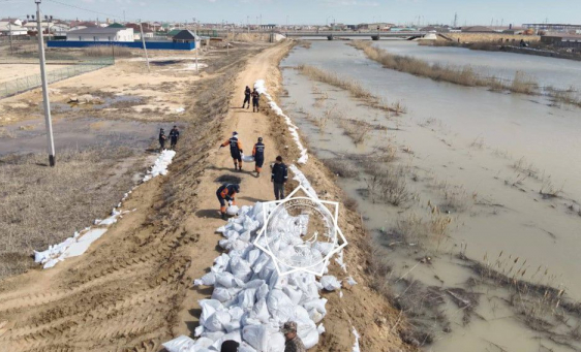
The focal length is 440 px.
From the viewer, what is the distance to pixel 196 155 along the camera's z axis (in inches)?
567

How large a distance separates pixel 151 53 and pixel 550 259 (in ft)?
183

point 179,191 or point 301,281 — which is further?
point 179,191

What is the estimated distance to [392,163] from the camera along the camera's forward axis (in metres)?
15.2

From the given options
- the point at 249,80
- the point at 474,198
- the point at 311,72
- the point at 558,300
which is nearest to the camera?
the point at 558,300

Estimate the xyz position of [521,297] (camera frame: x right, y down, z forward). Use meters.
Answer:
(4.10, 2.16, 7.88)

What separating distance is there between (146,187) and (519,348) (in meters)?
9.48

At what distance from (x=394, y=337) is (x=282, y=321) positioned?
7.09ft

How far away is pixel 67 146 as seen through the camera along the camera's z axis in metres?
16.5

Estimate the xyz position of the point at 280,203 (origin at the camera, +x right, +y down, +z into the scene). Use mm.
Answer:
(-132, 375, 5971)

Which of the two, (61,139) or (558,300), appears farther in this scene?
(61,139)

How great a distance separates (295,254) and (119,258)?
350cm

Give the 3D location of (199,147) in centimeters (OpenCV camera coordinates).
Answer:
(-320, -101, 1556)

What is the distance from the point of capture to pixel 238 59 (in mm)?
52079

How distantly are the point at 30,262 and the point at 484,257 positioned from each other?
8856mm

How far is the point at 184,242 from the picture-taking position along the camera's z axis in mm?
8215

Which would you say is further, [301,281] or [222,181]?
[222,181]

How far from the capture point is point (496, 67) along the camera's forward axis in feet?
158

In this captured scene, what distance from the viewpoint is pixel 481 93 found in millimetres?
30786

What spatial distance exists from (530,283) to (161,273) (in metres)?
6.79

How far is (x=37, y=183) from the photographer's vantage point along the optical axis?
12187 millimetres

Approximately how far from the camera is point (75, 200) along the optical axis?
11.1 meters

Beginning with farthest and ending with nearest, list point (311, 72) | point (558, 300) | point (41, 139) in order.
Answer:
point (311, 72) → point (41, 139) → point (558, 300)
